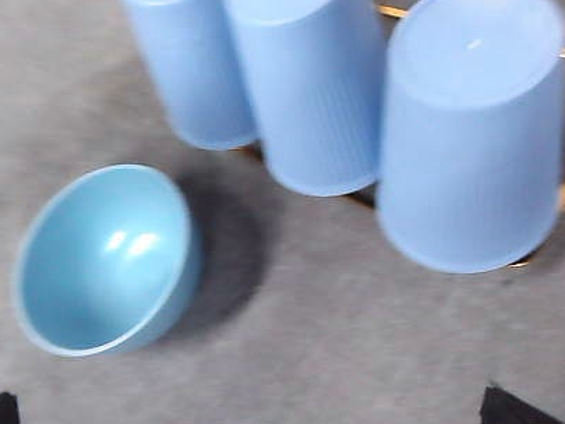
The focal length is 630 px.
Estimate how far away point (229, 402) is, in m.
0.36
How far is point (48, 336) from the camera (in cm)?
36.8
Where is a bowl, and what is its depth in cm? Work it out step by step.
Pixel: (109, 255)
Edge pixels: (14, 270), (200, 248)
Apparent span = √((200 - 14)² + (270 - 248)²) = 187 px
Actual span ≈ 11.8 cm
Depth = focal length · actual span / apparent span = 630 · 11.8 / 187 = 39.8 cm
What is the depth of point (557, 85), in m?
0.21
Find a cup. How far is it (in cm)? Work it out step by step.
Pixel: (476, 101)
Edge pixels: (384, 117), (563, 131)
Apparent span = √((563 - 384)² + (131 - 117)²) = 180 px
Actual span ≈ 6.5 cm
Depth = focal length · actual span / apparent span = 630 · 6.5 / 180 = 22.8 cm
